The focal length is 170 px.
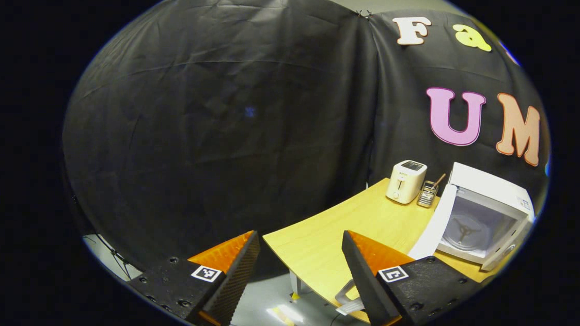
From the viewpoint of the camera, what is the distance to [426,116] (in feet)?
1.89

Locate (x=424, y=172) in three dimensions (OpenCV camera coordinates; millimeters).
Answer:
(580, 46, 538)

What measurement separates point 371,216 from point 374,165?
0.48 meters

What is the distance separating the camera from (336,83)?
637 mm

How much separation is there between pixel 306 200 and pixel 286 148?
279mm

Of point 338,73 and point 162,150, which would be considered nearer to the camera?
point 162,150

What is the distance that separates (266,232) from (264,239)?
0.729 feet

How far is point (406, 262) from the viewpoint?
0.07m

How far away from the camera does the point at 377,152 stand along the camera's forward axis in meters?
0.85

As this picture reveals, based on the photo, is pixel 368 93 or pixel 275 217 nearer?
pixel 275 217

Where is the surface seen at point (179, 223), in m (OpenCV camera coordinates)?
(-0.397, 0.242, 0.452)

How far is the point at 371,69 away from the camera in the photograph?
0.71 meters

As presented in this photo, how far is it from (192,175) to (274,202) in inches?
12.71

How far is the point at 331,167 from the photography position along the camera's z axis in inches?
28.53

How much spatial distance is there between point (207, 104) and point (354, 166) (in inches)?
30.57

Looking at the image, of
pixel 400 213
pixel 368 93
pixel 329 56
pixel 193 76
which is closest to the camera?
pixel 193 76

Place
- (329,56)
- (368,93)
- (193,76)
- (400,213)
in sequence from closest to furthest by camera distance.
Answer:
(193,76)
(400,213)
(329,56)
(368,93)

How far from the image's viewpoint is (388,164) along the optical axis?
0.82 m

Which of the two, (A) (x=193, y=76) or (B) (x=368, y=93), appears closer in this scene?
(A) (x=193, y=76)

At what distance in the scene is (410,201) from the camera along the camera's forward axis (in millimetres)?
534

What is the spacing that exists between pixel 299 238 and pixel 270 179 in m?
0.26

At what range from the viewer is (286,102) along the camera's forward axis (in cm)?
55.1

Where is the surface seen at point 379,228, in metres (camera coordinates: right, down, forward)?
(0.283, 0.243, 0.435)
